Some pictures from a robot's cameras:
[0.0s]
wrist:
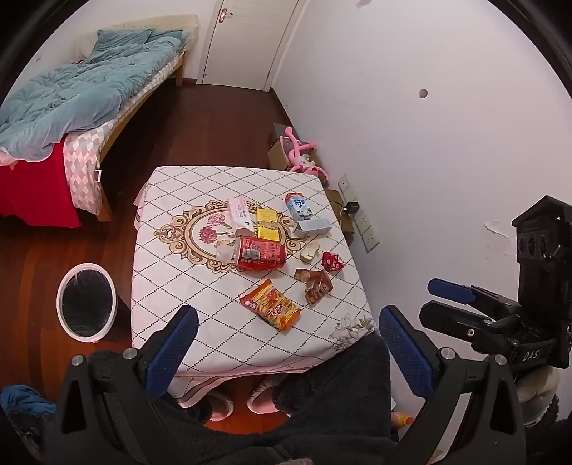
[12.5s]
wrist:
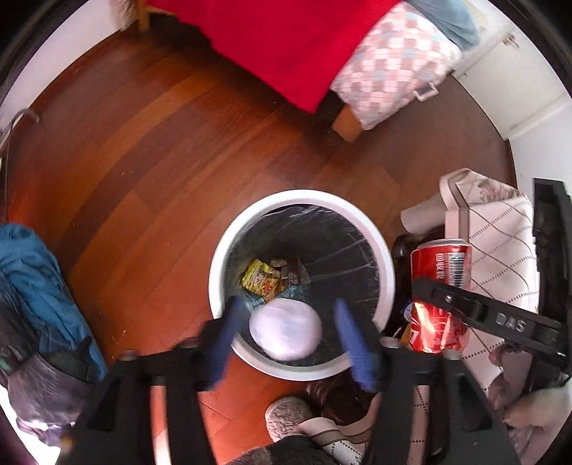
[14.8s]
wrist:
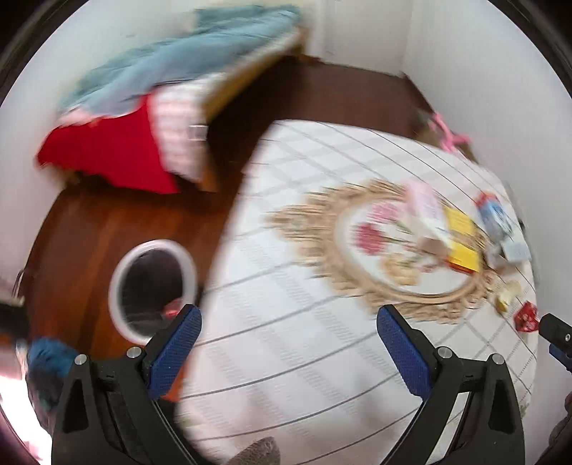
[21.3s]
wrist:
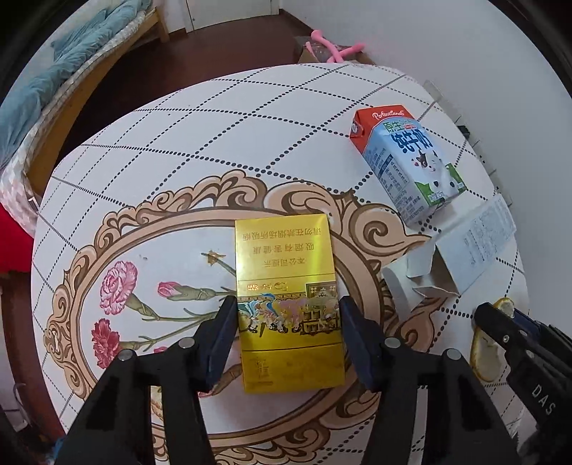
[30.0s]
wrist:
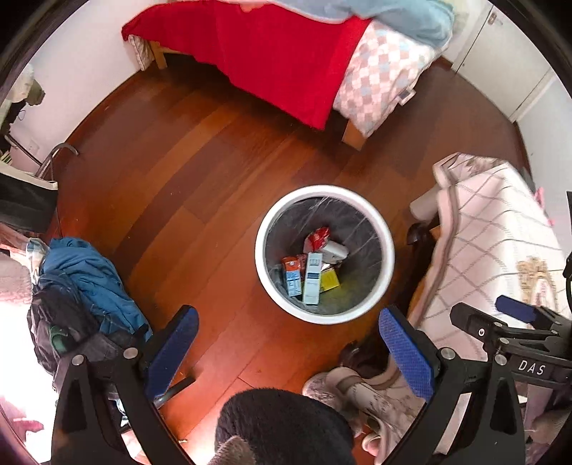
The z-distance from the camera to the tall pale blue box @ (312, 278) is 50 centimetres.
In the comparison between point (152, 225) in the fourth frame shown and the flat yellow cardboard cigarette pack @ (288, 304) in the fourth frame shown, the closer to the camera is the flat yellow cardboard cigarette pack @ (288, 304) in the fourth frame shown.
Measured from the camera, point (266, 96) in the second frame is 61 centimetres away.
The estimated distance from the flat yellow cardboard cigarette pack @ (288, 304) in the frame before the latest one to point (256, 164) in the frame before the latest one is 10 centimetres.
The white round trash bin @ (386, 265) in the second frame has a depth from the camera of 29 centimetres.
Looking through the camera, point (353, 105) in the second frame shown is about 43 centimetres away.
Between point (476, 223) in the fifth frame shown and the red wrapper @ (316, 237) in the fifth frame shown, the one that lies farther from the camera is the red wrapper @ (316, 237) in the fifth frame shown.
